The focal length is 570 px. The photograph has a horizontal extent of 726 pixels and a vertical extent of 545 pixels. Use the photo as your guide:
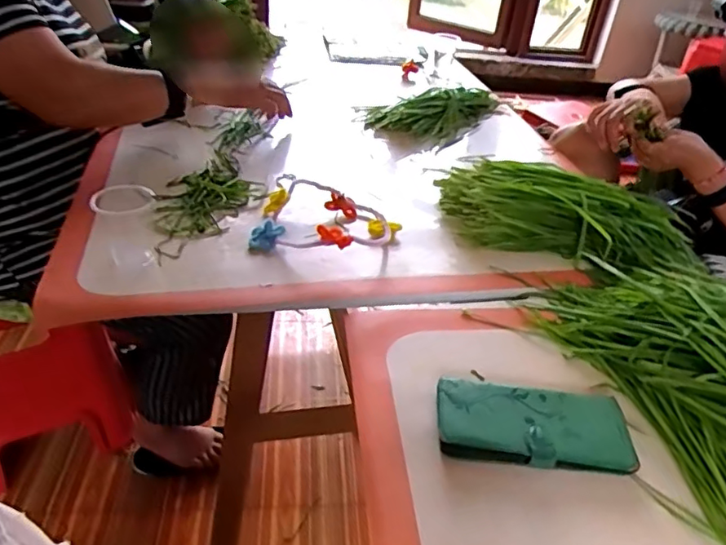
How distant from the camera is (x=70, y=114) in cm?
79.3

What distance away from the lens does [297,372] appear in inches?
59.17

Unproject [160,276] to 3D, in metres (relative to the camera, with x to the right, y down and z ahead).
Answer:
(-0.229, 0.005, 0.648)

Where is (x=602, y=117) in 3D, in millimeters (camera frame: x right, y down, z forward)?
(364, -235, 870)

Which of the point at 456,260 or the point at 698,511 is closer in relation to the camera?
the point at 698,511

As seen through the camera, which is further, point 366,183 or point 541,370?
point 366,183

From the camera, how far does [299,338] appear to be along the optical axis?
160.6 centimetres

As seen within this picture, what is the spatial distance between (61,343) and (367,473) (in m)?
1.04

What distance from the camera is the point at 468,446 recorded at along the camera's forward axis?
46.4 centimetres

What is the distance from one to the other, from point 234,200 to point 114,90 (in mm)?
230

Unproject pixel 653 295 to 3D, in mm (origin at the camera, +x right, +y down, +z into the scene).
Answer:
(290, 23, 572)

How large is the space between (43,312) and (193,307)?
14.7 centimetres

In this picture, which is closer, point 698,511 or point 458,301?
point 698,511

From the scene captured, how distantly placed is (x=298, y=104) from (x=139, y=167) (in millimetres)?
356

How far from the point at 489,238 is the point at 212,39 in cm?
69.3

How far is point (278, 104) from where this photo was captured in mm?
925

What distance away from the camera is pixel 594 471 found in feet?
1.53

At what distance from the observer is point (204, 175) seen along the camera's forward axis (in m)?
0.80

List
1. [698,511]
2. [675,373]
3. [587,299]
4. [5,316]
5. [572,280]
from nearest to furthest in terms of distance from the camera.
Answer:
[698,511]
[675,373]
[587,299]
[572,280]
[5,316]

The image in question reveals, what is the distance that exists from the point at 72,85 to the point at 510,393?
0.67 meters

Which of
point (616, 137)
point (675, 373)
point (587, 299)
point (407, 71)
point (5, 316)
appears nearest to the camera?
point (675, 373)

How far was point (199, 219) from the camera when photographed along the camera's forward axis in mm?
718

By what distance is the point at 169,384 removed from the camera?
106.9cm
